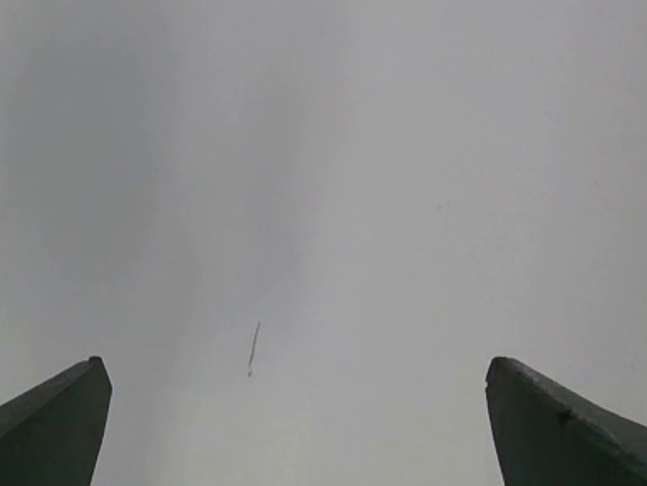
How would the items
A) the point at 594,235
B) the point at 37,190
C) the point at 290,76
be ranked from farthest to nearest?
1. the point at 594,235
2. the point at 290,76
3. the point at 37,190

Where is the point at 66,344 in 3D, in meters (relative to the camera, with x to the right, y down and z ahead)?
(-0.113, 0.045, 0.281)

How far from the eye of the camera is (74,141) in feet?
0.94

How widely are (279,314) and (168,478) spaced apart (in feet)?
0.30

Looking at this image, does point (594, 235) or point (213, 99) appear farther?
point (594, 235)

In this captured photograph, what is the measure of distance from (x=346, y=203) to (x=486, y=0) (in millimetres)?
125

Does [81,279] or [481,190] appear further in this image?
[481,190]

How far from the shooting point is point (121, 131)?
291 millimetres

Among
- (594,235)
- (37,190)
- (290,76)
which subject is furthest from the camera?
(594,235)

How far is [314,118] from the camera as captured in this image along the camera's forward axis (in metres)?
0.31

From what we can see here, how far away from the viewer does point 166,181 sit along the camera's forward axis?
0.29m

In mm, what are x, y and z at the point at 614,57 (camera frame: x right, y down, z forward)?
(152, -96, 355)

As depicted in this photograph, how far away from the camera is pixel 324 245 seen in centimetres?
31.2

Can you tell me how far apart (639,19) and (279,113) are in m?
0.20

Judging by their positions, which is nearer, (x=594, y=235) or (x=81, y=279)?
(x=81, y=279)

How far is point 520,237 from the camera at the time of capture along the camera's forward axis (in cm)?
33.8

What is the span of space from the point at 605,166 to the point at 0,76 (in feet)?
0.97

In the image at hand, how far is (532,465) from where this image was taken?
0.12 m

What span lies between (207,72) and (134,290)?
0.10 meters

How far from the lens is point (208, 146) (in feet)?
0.98

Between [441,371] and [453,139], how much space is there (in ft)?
0.38

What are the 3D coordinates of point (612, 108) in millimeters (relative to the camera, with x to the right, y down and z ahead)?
(152, -70, 354)

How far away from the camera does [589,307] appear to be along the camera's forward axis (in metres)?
0.35
